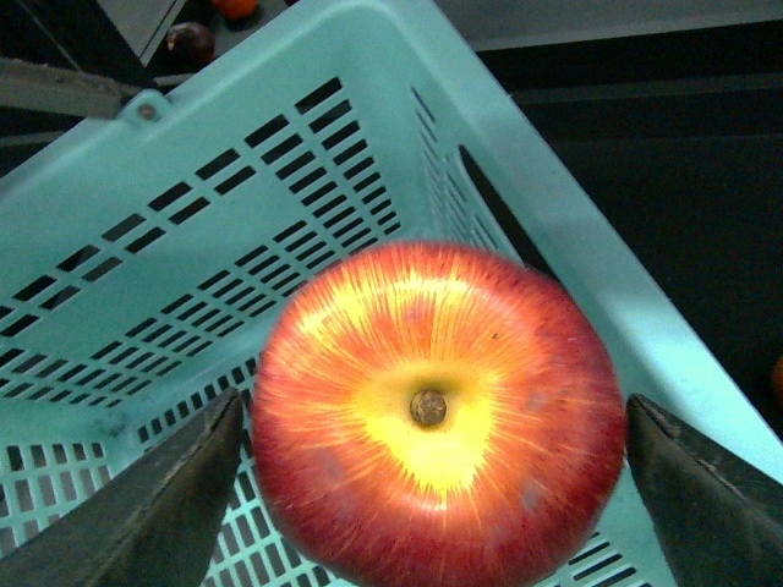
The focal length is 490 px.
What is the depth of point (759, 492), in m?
0.070
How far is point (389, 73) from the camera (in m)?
0.233
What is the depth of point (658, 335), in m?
0.135
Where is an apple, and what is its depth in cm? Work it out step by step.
Location: (489, 354)
Edge pixels: (252, 414), (624, 414)
Size in the image = 624 - 252 = 372 px
Physical size ~ 6.7 cm
Distance from the camera = focal length * physical size / size in the image = 490 * 6.7 / 372 = 8.8 cm
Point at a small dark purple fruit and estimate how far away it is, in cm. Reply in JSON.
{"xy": [190, 44], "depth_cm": 88.0}
